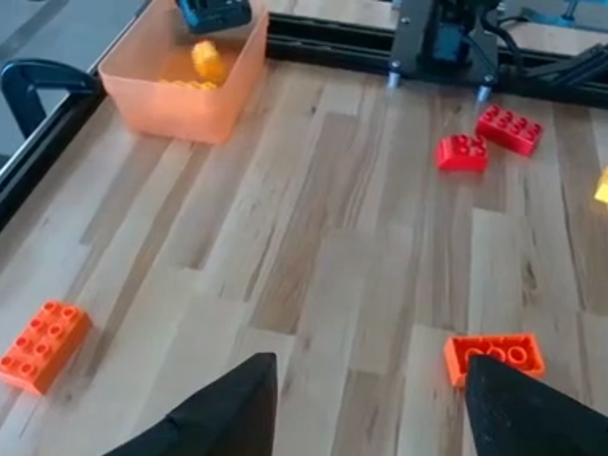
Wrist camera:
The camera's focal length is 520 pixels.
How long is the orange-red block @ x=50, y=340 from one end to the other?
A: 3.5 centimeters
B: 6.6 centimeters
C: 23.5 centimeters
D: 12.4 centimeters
B

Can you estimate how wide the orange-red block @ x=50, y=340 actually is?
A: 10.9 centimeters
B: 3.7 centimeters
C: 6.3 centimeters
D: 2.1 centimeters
B

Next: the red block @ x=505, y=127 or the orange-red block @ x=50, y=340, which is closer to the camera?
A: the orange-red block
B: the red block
A

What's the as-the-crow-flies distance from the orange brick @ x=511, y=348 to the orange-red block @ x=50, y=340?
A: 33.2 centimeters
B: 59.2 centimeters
A

